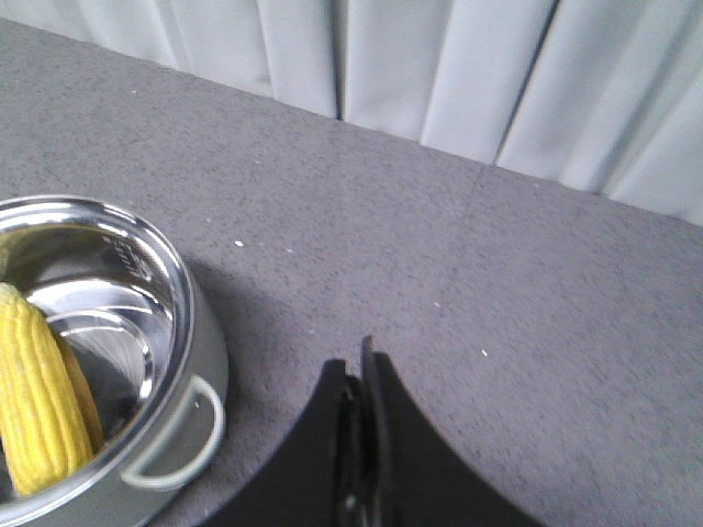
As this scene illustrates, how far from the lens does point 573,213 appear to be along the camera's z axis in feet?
1.95

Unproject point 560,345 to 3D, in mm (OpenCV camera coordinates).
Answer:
(198, 88, 506)

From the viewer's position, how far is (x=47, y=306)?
1.502 feet

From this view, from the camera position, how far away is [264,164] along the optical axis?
622 millimetres

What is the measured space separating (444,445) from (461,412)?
413 mm

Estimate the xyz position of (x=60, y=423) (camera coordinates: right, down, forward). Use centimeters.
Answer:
(-18.9, 11.4, 35.9)

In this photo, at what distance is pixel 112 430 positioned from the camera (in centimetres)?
41.1

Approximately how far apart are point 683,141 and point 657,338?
187 mm

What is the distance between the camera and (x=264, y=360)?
48.9 cm

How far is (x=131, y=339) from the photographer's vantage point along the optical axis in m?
0.45

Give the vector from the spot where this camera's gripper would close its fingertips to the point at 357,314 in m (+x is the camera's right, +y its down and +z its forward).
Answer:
(0.006, 0.029, 0.401)

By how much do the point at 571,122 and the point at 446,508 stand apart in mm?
552

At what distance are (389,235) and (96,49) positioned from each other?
0.48 metres

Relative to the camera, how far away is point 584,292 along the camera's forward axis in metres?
0.54

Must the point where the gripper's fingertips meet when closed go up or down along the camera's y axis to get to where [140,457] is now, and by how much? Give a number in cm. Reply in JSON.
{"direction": "down", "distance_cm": 8.8}

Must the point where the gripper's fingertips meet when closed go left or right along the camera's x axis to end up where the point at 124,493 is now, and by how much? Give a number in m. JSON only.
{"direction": "left", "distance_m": 0.137}

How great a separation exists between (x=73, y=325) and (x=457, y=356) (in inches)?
13.19

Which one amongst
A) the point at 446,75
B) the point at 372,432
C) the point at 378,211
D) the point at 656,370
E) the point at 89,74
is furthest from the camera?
the point at 89,74

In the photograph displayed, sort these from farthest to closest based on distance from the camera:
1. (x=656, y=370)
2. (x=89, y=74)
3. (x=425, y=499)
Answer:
(x=89, y=74) > (x=656, y=370) > (x=425, y=499)

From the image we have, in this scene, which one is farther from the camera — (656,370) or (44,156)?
(44,156)

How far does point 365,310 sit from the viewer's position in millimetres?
521

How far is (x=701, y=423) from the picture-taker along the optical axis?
0.47 m

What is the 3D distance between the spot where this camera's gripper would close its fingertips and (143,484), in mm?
253

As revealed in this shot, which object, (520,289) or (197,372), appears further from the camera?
(520,289)

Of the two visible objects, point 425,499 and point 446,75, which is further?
point 446,75

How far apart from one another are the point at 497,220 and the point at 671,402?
0.766ft

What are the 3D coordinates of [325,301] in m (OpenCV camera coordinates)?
(-0.022, 0.049, 0.525)
